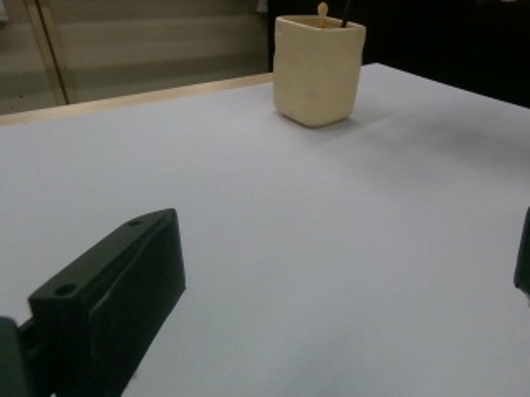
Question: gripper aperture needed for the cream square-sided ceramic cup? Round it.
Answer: 0.10 m

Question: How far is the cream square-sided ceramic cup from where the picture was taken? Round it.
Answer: 0.37 m

